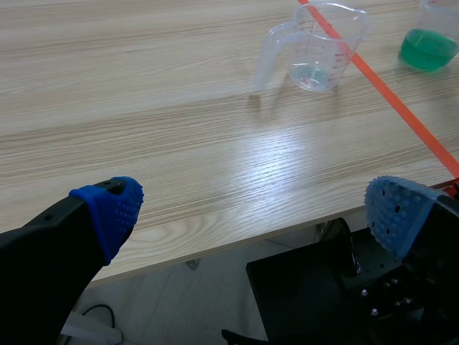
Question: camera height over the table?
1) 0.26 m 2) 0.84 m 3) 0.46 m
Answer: 1

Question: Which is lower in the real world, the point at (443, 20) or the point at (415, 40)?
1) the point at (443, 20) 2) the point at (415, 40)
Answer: 2

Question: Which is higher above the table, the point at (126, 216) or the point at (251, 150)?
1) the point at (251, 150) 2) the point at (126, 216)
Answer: 2

